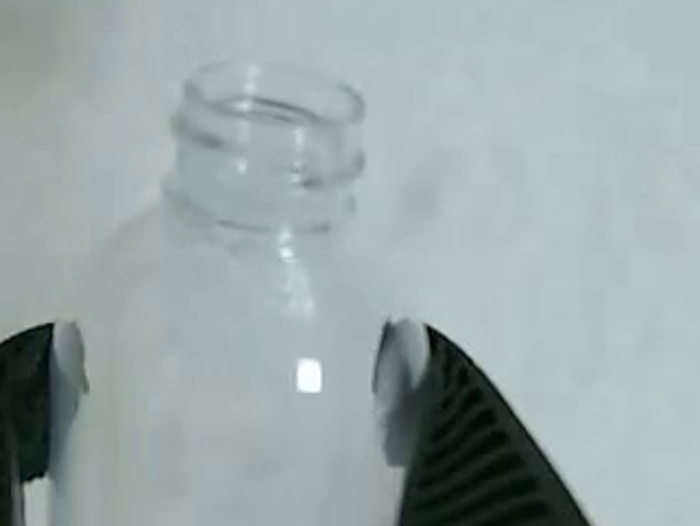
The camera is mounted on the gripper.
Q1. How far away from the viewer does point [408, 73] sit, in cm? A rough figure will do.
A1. About 20 cm

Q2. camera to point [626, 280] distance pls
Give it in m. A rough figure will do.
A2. About 0.22 m

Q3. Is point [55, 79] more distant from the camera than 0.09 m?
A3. Yes

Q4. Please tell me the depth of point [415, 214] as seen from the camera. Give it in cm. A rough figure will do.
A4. About 21 cm

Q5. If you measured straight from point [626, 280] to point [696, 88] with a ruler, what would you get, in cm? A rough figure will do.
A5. About 4 cm

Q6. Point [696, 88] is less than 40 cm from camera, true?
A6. Yes

